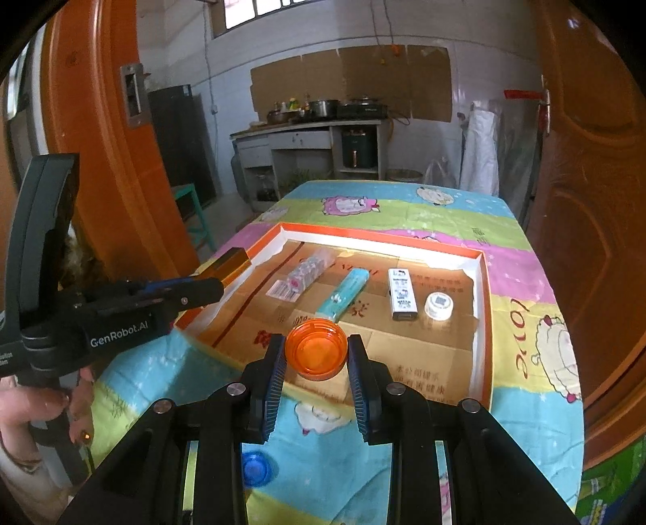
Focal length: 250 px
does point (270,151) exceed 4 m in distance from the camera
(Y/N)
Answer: N
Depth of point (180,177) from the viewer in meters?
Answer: 2.18 m
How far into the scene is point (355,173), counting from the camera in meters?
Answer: 1.69 m
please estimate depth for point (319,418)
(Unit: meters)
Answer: 0.18 m
